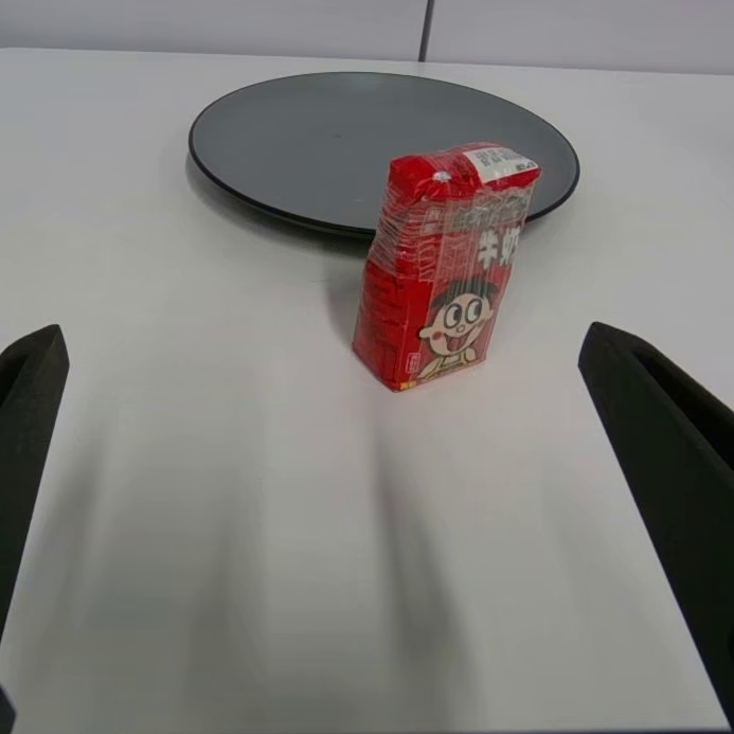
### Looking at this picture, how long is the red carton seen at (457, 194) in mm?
93

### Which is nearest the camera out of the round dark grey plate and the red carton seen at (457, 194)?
red carton

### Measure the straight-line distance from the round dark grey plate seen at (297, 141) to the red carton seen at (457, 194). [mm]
231

